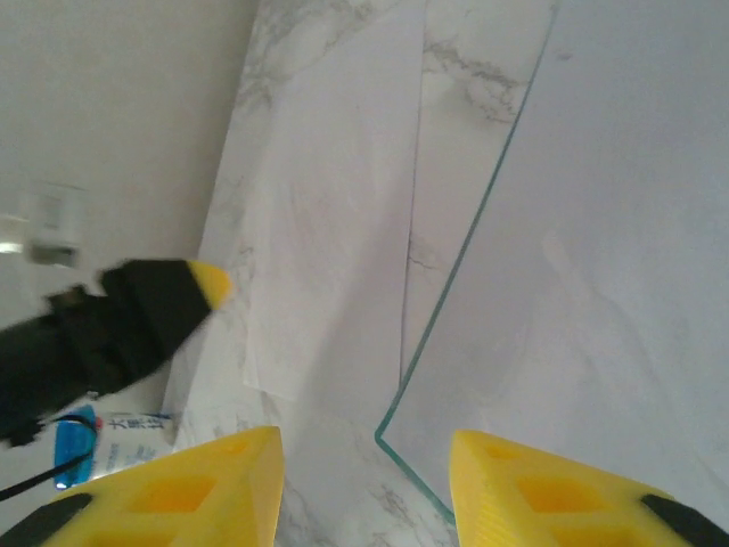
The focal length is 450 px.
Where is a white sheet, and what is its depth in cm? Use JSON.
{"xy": [333, 205], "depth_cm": 35.4}
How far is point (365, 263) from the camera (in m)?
0.32
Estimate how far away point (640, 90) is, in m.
0.19
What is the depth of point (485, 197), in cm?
24.4
